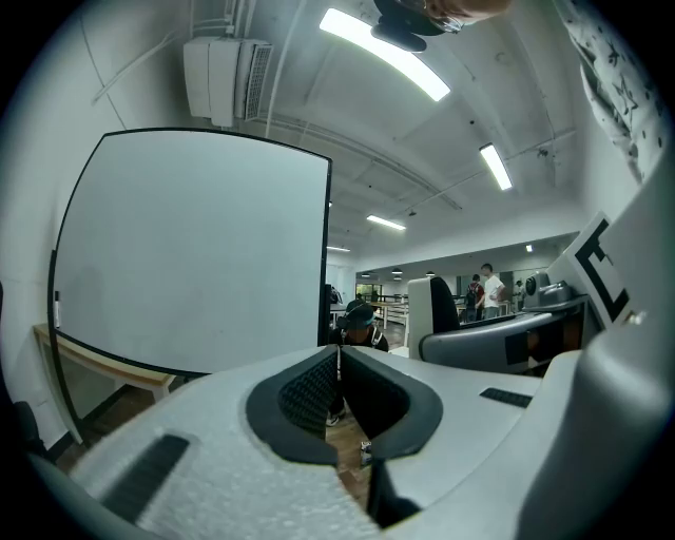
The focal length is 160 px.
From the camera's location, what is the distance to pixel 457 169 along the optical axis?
7.974 ft

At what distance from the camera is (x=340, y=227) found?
5689 millimetres

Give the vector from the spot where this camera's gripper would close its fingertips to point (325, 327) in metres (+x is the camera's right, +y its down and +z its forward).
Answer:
(-0.053, 0.162, 0.448)

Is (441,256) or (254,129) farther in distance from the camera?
(441,256)

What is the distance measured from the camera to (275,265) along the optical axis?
0.517m

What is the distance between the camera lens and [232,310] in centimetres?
43.8

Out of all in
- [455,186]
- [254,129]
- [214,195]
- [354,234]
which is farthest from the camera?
[354,234]

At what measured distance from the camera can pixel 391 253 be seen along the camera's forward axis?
515.4 centimetres

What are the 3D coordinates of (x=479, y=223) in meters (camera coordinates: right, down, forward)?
(3.763, -1.213, 3.319)

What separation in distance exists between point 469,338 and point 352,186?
407.1cm

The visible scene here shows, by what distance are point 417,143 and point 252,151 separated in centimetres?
283.1

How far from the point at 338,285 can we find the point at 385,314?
1.795m

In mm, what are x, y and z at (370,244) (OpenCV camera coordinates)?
(1200, -889, 5660)

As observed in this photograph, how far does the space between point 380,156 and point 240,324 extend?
309.6 cm

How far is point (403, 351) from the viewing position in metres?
1.684

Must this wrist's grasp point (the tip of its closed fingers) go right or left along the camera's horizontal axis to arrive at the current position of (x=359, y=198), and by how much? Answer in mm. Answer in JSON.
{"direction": "right", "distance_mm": 575}

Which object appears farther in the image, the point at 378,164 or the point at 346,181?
the point at 346,181

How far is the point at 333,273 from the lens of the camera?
5230 millimetres

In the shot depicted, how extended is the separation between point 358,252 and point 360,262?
35.6 centimetres

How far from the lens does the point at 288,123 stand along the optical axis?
1.755 metres

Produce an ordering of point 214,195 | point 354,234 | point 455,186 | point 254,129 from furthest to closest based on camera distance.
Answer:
point 354,234
point 455,186
point 254,129
point 214,195

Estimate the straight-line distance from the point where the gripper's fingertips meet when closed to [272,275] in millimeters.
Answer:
458

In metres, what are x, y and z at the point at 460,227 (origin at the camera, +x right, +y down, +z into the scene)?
(3.414, -1.153, 3.718)

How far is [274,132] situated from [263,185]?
254.5 centimetres

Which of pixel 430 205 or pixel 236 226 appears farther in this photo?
pixel 430 205

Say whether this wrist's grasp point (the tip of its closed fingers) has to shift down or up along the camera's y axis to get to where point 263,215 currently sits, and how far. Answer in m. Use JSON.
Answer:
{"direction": "up", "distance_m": 0.240}

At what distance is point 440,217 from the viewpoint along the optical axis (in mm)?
4097
